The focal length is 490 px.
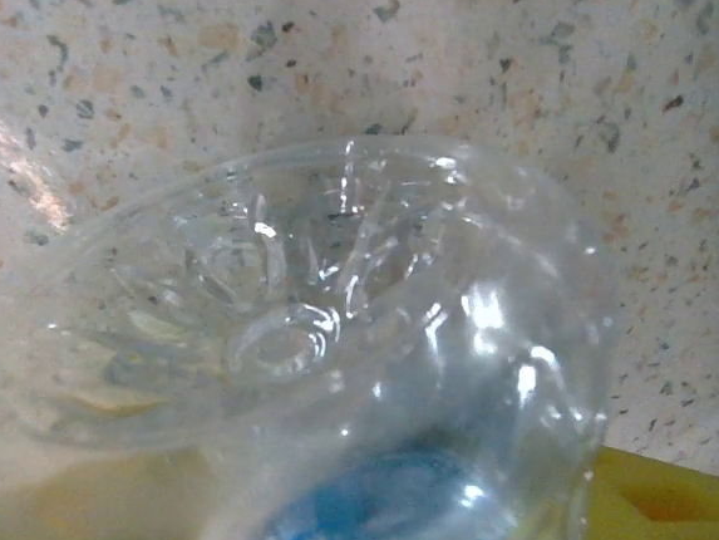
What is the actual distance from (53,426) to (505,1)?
104 mm

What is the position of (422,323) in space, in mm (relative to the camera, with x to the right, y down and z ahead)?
(12, 10, 93)

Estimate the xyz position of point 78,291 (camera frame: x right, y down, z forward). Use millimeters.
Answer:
(-46, 4, 81)

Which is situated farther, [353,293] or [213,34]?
[353,293]

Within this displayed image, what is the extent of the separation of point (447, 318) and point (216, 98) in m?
0.055

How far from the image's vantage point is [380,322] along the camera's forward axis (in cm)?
9.2

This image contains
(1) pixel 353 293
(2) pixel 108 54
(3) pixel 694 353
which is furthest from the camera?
(3) pixel 694 353

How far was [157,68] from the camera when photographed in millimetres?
67

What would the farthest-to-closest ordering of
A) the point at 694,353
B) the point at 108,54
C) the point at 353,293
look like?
1. the point at 694,353
2. the point at 353,293
3. the point at 108,54

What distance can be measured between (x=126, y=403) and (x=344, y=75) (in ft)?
0.227

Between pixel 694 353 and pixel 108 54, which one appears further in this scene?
pixel 694 353

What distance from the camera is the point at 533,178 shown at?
85 millimetres

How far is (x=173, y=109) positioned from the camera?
2.76 inches

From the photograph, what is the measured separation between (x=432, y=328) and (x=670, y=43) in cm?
6.1

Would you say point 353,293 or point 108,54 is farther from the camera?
point 353,293

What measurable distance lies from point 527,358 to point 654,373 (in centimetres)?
3.9

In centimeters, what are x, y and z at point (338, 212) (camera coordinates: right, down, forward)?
(-0.4, -1.0, 8.2)

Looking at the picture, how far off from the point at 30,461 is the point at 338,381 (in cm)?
5.8

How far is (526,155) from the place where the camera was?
0.270ft

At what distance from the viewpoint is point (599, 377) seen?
0.111 m

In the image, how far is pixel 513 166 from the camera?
0.273ft

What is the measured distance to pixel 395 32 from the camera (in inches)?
2.77

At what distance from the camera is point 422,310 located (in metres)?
0.092
